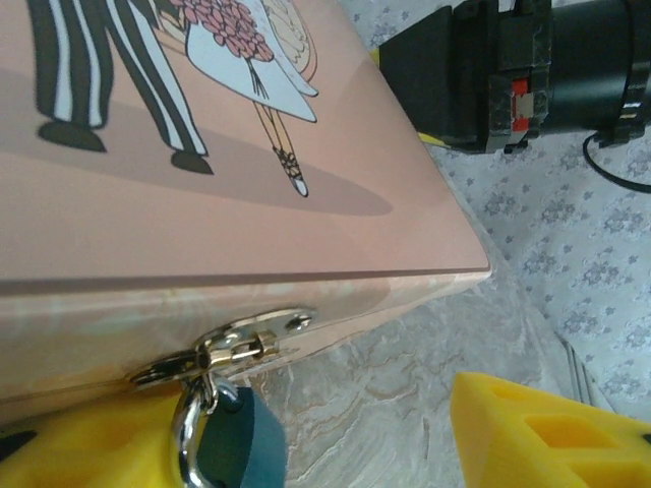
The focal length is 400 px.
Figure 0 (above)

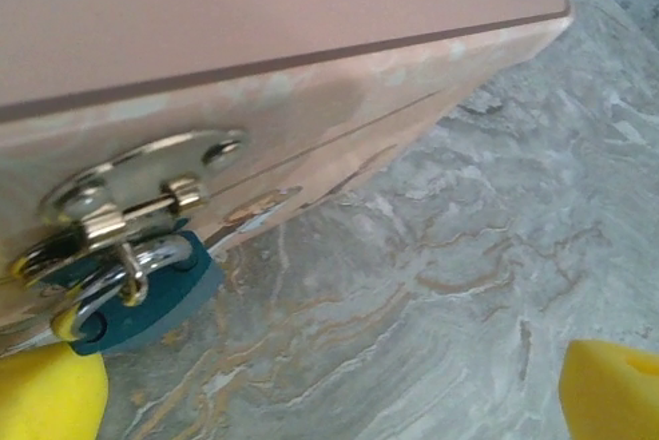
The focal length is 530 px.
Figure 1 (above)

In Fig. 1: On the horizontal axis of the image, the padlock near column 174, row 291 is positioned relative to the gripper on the left.
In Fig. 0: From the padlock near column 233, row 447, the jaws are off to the right as seen in the photo.
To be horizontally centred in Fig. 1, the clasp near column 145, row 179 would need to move right.
